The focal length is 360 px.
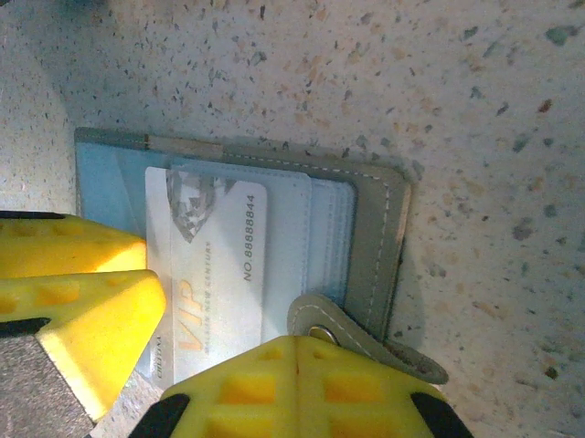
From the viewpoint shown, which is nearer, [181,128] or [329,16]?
[329,16]

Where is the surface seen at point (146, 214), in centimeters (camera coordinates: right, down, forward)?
(-5.4, -0.3, 13.2)

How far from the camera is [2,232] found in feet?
0.386

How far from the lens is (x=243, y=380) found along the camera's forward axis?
0.071 m

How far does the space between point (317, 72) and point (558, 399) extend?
0.087 meters

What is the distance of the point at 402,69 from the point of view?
0.077 m

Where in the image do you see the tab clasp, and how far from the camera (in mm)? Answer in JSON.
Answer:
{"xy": [320, 321], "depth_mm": 89}

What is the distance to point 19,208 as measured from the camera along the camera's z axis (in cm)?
25.7

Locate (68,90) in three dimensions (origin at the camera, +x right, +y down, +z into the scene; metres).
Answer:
(-0.117, -0.068, 0.183)

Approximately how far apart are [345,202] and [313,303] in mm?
27

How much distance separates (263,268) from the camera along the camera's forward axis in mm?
102

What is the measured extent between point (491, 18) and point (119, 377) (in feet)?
0.409

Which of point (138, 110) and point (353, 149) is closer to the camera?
point (353, 149)

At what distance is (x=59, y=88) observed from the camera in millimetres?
189

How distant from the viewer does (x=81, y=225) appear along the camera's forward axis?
0.433 feet

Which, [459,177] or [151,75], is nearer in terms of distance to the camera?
[459,177]

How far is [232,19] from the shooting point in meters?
0.106

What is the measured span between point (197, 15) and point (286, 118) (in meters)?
0.052
